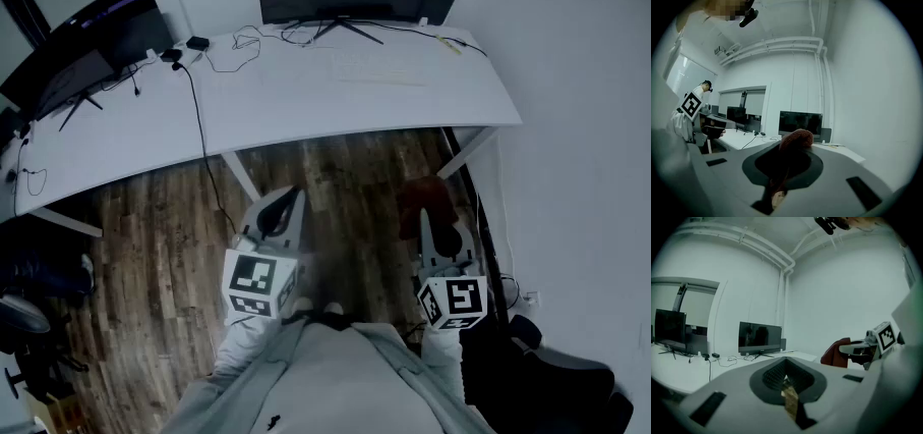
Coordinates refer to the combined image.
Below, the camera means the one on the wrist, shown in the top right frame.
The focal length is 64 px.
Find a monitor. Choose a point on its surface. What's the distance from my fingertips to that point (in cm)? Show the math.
Where the fingertips would meet: pixel (781, 139), depth ≈ 10.7 cm
Monitor: pixel (800, 123), depth ≈ 88.0 cm
Ahead = object depth − fingertip depth = 88.0 − 10.7 = 77.3 cm
Right of the fingertips ≈ 22.2 cm
Down from the fingertips ≈ 13.7 cm
Straight-line distance = √(ahead² + right² + down²) = √(77.3² + 22.2² + 13.7²) = 81.6 cm
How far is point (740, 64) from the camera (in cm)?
169.0
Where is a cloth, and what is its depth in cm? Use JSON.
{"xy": [795, 139], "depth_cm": 8.7}
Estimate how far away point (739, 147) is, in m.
0.504
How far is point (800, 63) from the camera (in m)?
1.314
